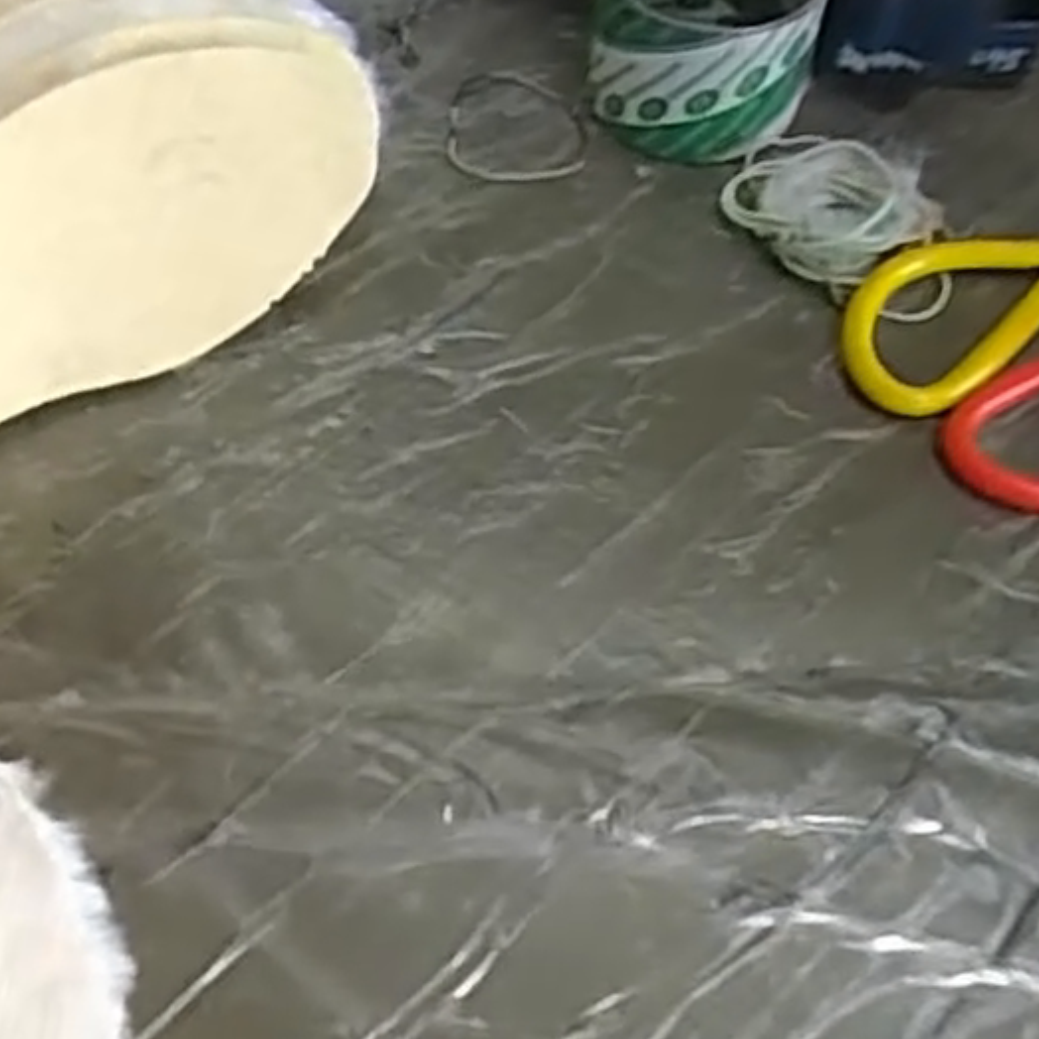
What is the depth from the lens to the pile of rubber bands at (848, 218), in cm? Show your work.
Edges: (718, 195), (951, 280)
Real size across the line of sight ~ 8.7 cm
Size in pixels = sqrt((951 - 718)**2 + (280 - 195)**2) = 248 px
Focal length ~ 1410 px
Depth = focal length * real size / size in pixels = 1410 * 8.7 / 248 = 49.5 cm
